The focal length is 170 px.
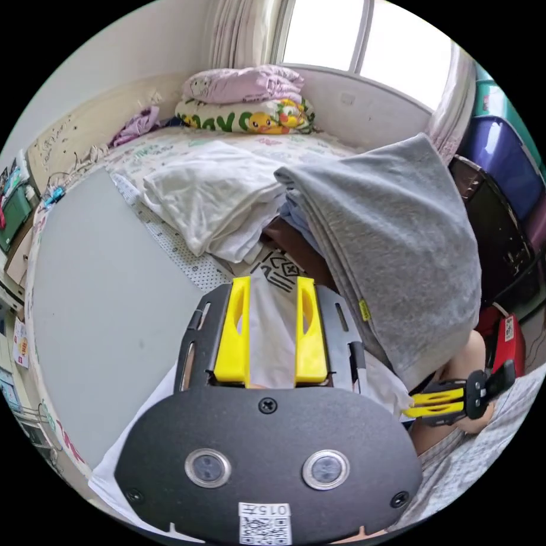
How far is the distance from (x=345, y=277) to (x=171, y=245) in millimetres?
363

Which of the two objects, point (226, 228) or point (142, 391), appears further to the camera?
point (226, 228)

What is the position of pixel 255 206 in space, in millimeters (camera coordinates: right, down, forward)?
(-36, -139, 331)

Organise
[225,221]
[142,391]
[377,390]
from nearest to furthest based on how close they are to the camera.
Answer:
[142,391], [377,390], [225,221]

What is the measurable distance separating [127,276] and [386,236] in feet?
1.60

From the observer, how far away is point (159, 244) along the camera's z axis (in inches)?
13.02

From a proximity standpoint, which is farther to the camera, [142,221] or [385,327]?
[142,221]

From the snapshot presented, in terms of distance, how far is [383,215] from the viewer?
0.21 metres

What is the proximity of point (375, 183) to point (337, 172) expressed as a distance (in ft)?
0.21

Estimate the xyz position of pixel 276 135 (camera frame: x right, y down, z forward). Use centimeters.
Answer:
(3.0, -99.2, 96.2)

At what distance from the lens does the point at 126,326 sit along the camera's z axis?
0.733ft

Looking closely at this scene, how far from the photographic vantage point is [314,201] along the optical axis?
23.8cm

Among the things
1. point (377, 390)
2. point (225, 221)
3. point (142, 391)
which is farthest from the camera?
point (225, 221)

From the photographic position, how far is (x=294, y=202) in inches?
12.77

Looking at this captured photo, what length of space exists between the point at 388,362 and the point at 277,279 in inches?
10.49

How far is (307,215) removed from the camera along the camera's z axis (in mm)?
268

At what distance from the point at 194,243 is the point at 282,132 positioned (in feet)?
3.97

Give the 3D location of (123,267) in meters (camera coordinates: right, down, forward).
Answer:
(-0.342, -0.013, 0.287)

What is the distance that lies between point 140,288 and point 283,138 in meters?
1.21

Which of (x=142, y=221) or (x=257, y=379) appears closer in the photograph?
(x=257, y=379)

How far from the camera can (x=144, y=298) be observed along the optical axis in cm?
25.9

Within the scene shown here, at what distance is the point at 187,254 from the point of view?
326 mm

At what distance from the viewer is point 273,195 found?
33.2 centimetres
